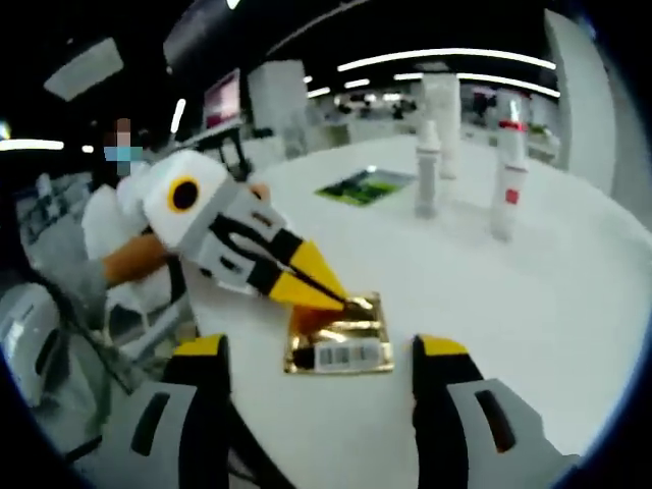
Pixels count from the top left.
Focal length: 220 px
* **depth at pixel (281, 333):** 15.0 centimetres
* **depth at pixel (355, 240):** 23.8 centimetres
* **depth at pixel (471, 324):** 12.6 centimetres
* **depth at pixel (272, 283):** 15.0 centimetres
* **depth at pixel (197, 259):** 16.2 centimetres
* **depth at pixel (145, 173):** 12.2 centimetres
